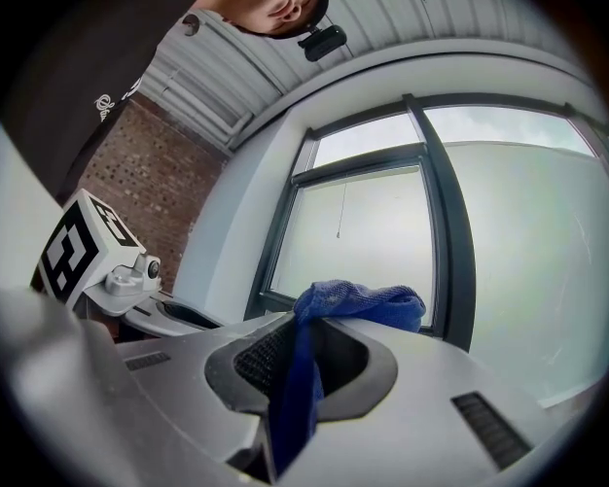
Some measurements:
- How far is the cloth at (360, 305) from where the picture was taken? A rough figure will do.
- About 9 cm.
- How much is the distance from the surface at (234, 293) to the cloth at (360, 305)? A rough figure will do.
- About 80 cm.
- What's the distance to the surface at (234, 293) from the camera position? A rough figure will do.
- About 74 cm.
